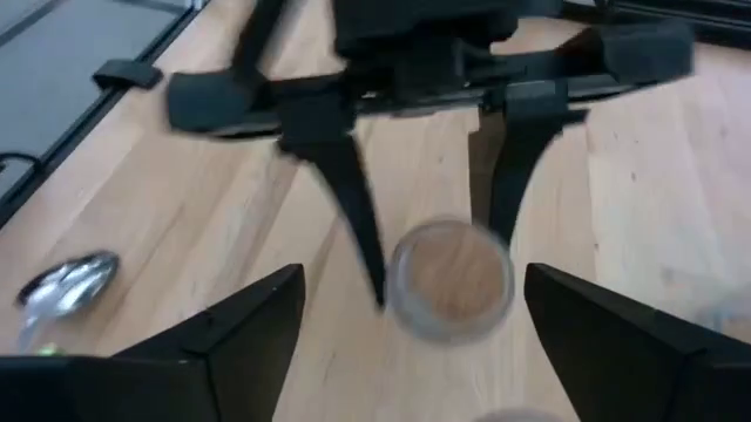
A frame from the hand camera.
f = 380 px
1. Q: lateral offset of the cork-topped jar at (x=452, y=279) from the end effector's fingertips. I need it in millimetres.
Right: 12 mm.
